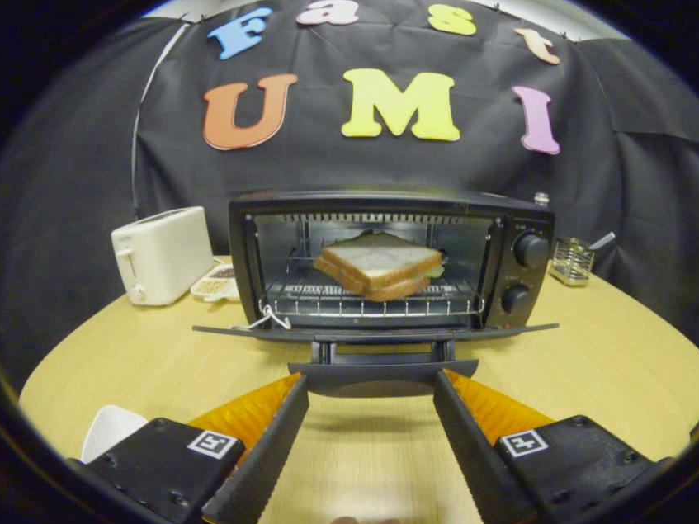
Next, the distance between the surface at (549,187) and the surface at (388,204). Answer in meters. Approximately 0.812 m.
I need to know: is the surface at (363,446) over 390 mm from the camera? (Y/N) N.
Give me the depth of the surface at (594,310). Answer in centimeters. 35.0 cm.
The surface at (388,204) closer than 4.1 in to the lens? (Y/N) N.
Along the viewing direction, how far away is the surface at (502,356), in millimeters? Looks like 277 mm.
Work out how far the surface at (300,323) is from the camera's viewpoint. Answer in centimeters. It's about 31.2 cm away.
